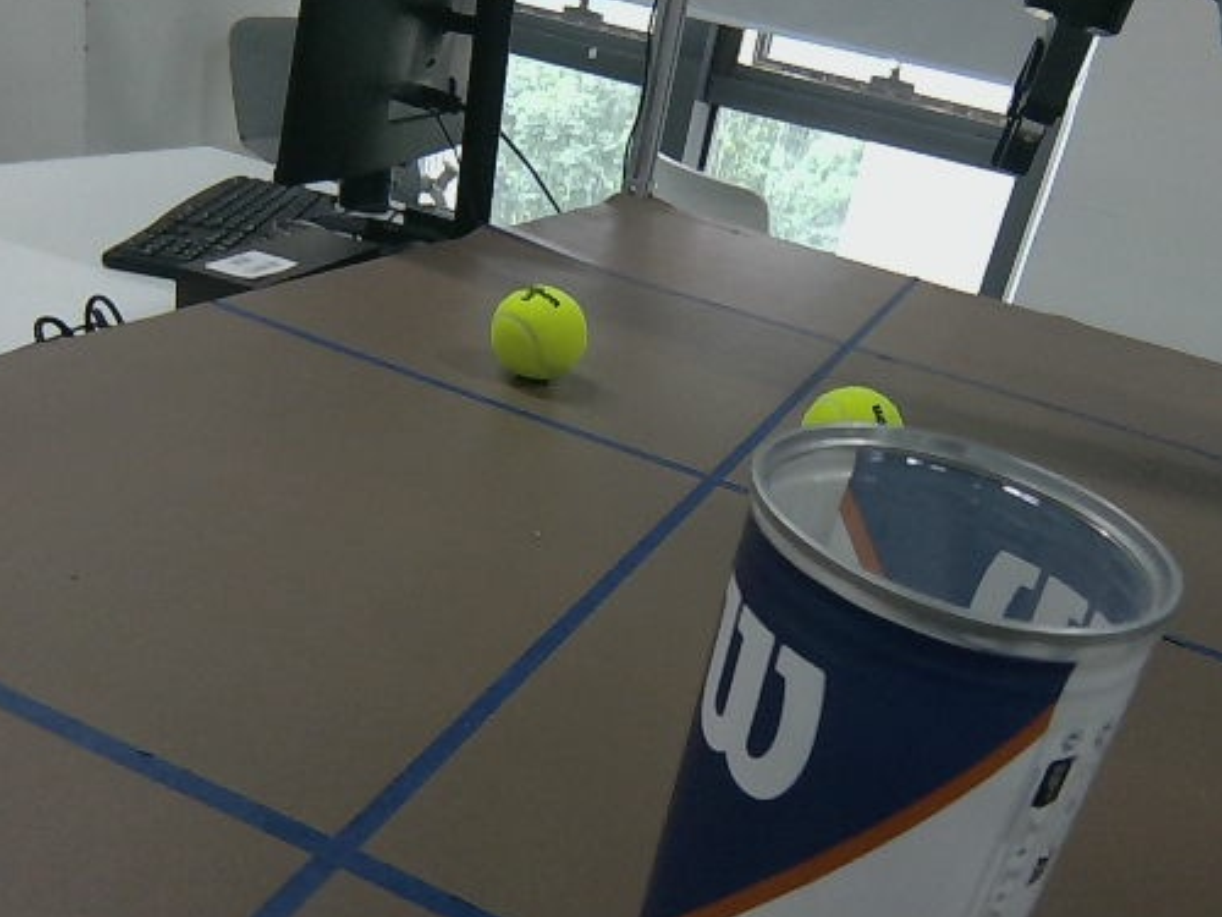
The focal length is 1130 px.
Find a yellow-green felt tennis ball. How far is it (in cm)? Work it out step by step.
Location: (541, 326)
Edges: (492, 333), (587, 333)
Size in the image = 587 - 492 = 95 px
Actual size ≈ 6.7 cm
Distance from the camera = focal length · actual size / size in the image = 1130 · 6.7 / 95 = 79.7 cm
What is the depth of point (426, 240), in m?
1.305
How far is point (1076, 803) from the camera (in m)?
0.194
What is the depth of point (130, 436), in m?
0.616
